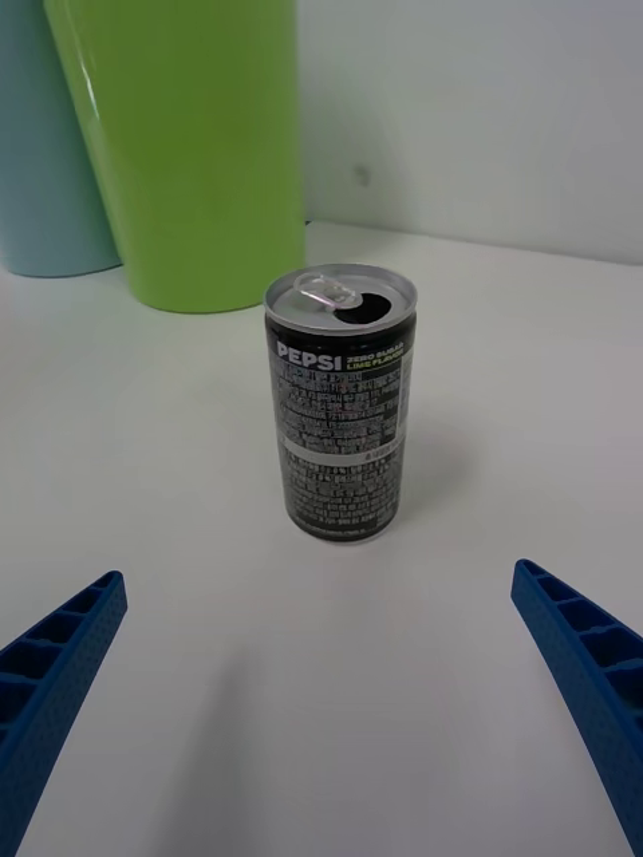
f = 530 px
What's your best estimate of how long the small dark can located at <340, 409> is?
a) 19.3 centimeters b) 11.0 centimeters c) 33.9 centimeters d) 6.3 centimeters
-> b
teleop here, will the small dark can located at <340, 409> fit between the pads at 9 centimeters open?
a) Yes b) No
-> a
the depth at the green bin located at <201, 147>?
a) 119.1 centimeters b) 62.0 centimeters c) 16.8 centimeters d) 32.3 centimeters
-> d
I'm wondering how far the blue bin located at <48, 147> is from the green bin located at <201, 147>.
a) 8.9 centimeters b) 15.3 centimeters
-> b
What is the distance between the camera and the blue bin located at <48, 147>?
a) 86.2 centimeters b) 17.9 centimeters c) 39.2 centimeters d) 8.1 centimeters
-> c
